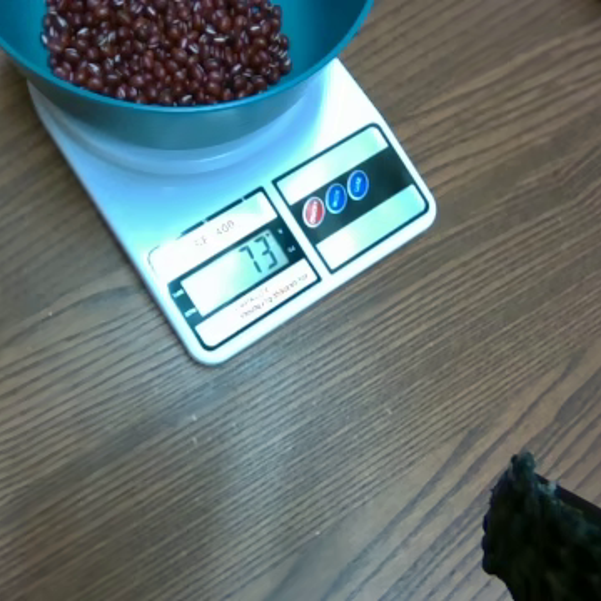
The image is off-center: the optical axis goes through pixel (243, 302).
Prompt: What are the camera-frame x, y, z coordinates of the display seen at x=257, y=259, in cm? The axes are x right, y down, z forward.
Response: [0.7, -2.1, 26.6]

